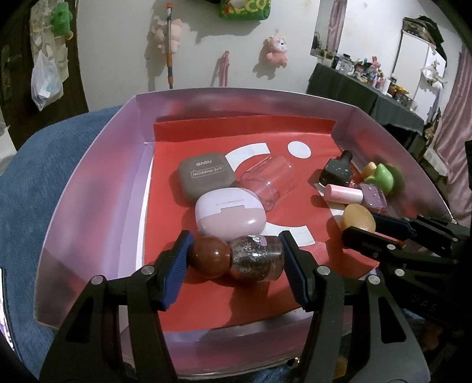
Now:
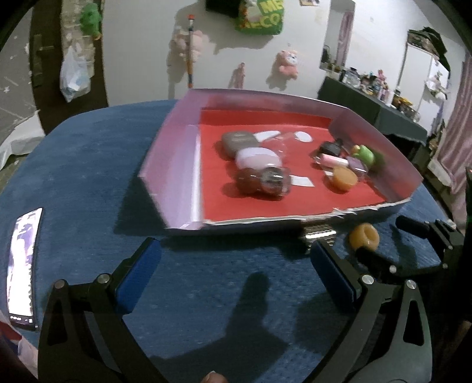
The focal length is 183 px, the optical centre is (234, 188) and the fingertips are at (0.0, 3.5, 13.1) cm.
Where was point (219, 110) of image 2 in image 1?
[182, 120]
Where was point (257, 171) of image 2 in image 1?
[225, 243]
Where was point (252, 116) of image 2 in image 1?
[229, 123]
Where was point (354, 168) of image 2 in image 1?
[370, 204]
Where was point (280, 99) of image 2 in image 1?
[266, 97]
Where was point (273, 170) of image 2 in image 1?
[250, 244]
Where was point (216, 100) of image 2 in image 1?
[176, 107]
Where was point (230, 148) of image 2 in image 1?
[188, 191]
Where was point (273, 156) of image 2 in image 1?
[252, 208]
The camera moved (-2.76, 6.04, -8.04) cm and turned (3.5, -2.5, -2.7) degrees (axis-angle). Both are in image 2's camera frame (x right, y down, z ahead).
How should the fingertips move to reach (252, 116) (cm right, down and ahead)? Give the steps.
Same point in image 1: (229, 123)
Lens distortion: too large to triangulate
Depth by eye ≈ 29.8 cm
Right of the camera ≈ 3.1 cm
Down from the camera ≈ -12.5 cm
Offset = (right, down, depth) − fingertips = (3.1, -12.5, 29.8) − (0.0, 3.5, 13.1) = (3.1, -16.0, 16.7) cm
Would the fingertips close on that exact spot? no
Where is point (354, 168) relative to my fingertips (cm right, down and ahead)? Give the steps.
Same point in image 1: (370, 204)
Lens distortion: too large to triangulate
Depth by eye ≈ 22.1 cm
Right of the camera ≈ 17.3 cm
Down from the camera ≈ -2.8 cm
Offset = (right, down, depth) − fingertips = (17.3, -2.8, 22.1) − (0.0, 3.5, 13.1) = (17.3, -6.3, 9.0) cm
Would the fingertips close on that exact spot? no
